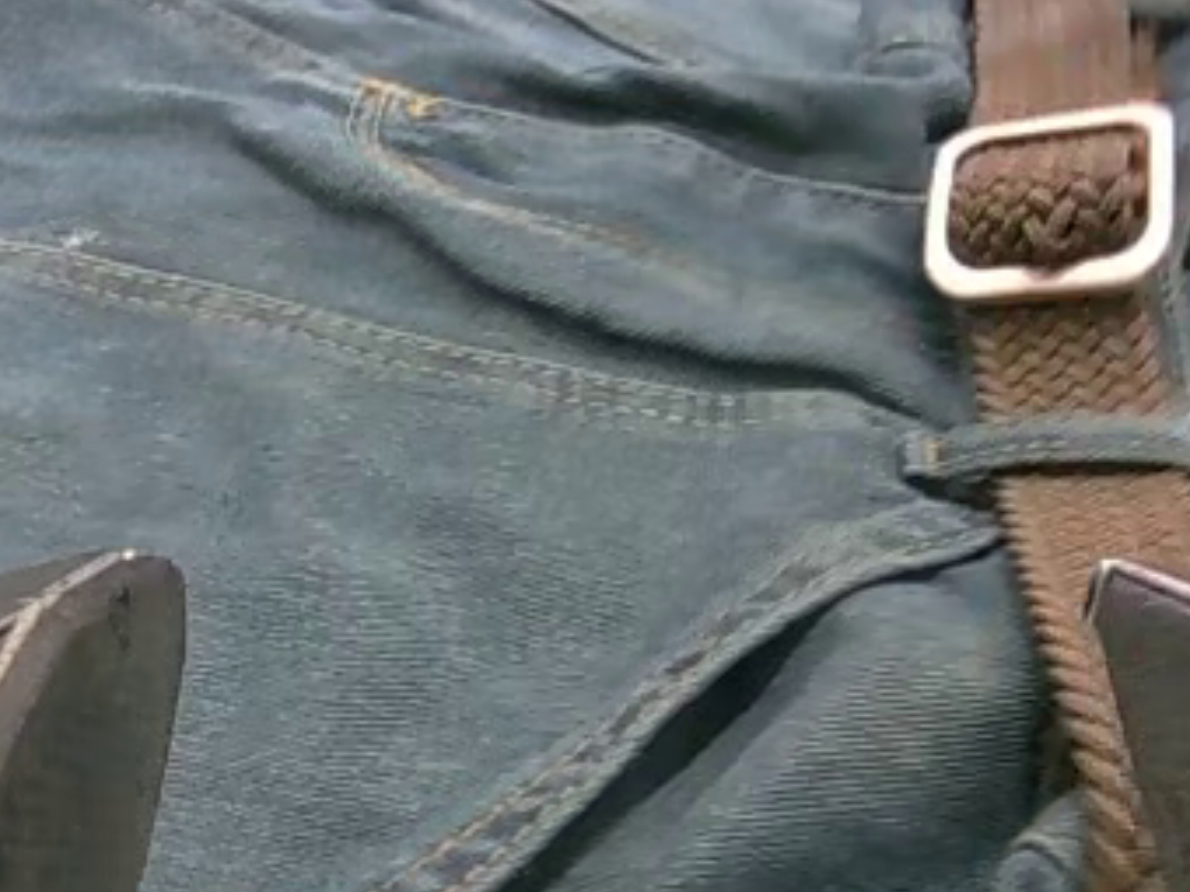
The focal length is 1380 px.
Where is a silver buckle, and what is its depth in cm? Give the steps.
Pixel: (1013, 285)
Opposite edges: (926, 226), (1175, 187)
Size in the image = √((1175 − 926)² + (226 − 187)²) = 252 px
True size ≈ 4.4 cm
Depth = focal length × true size ÷ size in the image = 1380 × 4.4 ÷ 252 = 24.1 cm
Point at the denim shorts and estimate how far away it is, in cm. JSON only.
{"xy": [355, 190], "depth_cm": 28.4}
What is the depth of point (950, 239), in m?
0.257
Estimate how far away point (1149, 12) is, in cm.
28.3
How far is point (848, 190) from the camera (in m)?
0.287
